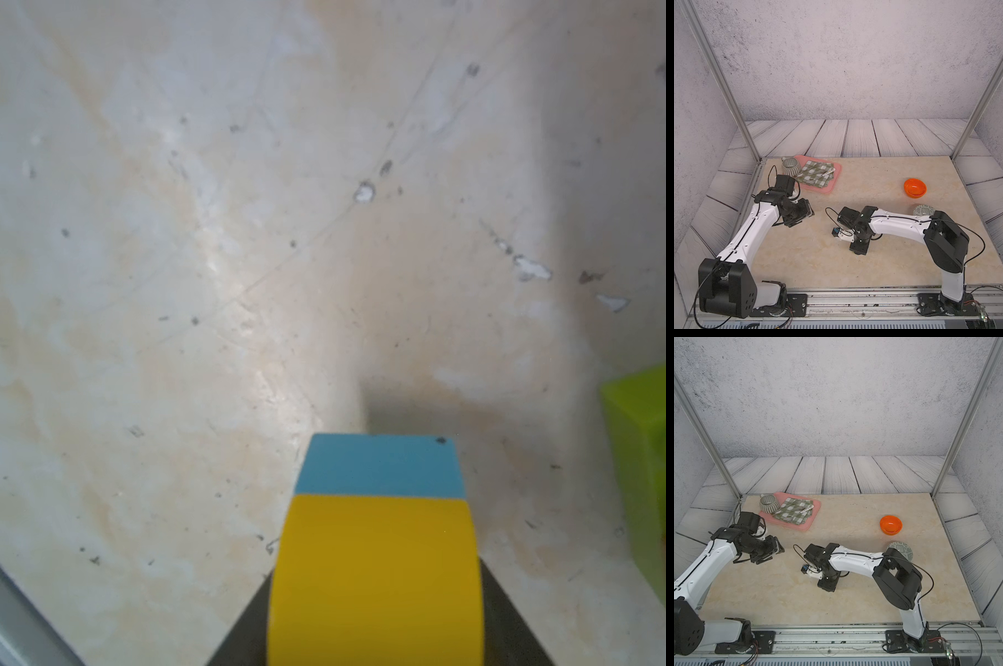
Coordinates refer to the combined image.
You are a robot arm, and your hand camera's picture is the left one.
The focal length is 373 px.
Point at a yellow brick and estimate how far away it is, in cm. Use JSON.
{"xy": [375, 583], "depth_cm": 6.4}
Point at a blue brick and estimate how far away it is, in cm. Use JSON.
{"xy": [380, 468], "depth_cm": 7.9}
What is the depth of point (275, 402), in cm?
10.5
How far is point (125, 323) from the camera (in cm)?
9.9
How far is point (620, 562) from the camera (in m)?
0.120
